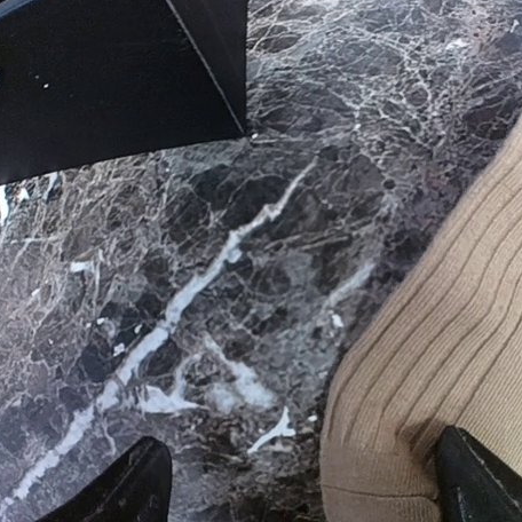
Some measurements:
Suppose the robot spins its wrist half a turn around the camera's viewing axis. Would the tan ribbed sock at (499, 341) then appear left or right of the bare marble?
Left
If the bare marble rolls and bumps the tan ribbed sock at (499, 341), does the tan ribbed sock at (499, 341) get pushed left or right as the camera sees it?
Right
